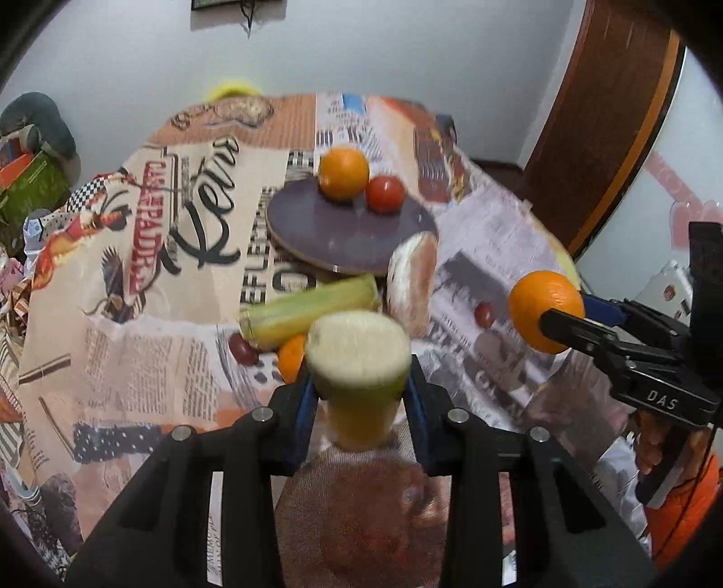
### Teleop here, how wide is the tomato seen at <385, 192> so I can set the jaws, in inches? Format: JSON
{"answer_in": 1.9}

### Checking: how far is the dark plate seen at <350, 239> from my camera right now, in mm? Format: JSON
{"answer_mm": 293}

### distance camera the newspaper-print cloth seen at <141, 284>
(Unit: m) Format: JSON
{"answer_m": 0.210}

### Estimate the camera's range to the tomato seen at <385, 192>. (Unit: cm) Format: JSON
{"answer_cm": 31.4}

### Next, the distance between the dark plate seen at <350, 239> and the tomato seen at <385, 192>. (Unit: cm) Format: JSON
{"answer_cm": 7.6}

